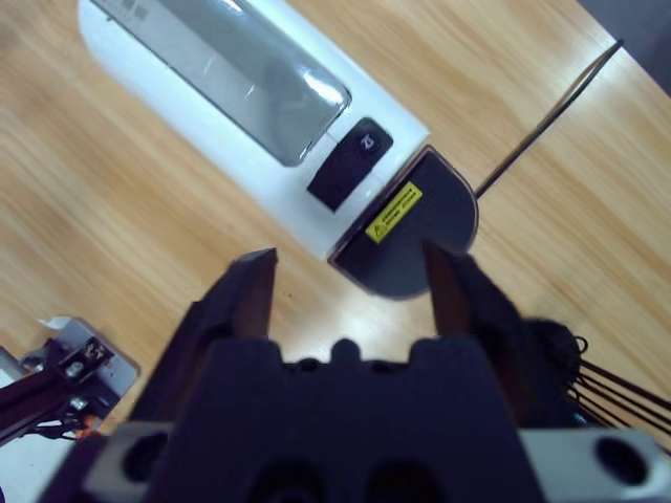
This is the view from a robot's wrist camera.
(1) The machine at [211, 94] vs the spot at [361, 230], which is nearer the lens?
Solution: The machine at [211, 94]
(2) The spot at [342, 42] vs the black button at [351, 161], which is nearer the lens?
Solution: The black button at [351, 161]
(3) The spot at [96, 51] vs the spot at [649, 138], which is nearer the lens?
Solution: The spot at [96, 51]
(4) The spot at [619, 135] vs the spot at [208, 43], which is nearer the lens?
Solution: The spot at [208, 43]
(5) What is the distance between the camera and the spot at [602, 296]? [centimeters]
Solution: About 38.3 cm
